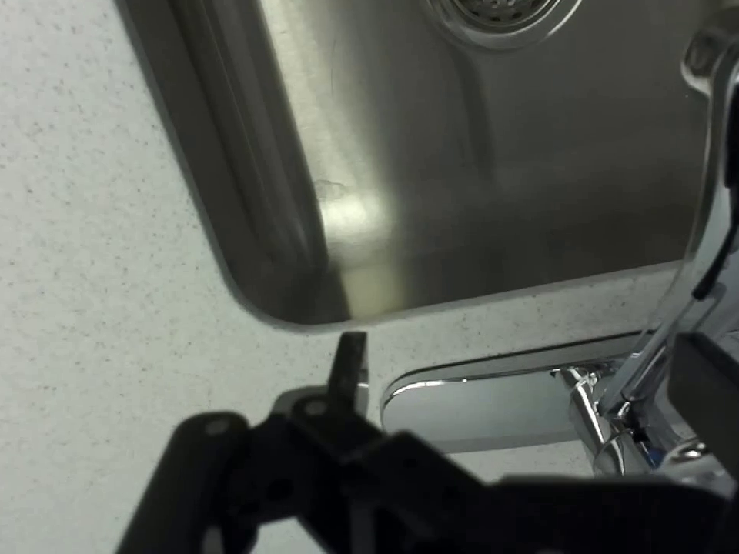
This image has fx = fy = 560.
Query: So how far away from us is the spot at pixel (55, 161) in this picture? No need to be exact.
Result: 27 centimetres or so.
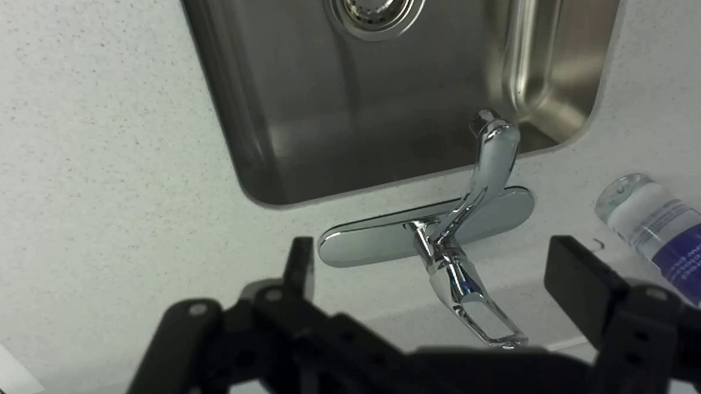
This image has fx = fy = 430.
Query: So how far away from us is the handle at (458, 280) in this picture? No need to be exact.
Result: 43 centimetres or so.
